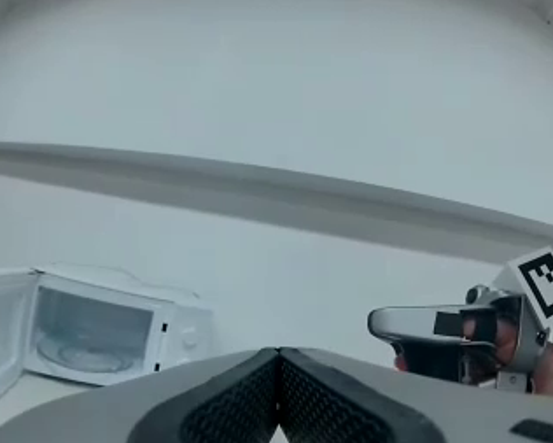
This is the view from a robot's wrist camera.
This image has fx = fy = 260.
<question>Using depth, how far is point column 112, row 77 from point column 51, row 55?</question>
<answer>73.5 centimeters.</answer>
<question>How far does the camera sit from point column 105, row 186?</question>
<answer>108.8 centimeters.</answer>
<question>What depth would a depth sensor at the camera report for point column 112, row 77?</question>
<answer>104.6 centimeters.</answer>
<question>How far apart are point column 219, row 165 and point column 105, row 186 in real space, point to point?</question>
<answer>60.6 centimeters.</answer>
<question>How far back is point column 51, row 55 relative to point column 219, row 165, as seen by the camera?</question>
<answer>26.5 centimeters.</answer>
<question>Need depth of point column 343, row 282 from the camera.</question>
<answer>90.4 centimeters.</answer>
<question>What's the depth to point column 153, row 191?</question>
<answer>105.6 centimeters.</answer>
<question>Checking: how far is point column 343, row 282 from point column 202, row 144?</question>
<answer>70.4 centimeters.</answer>
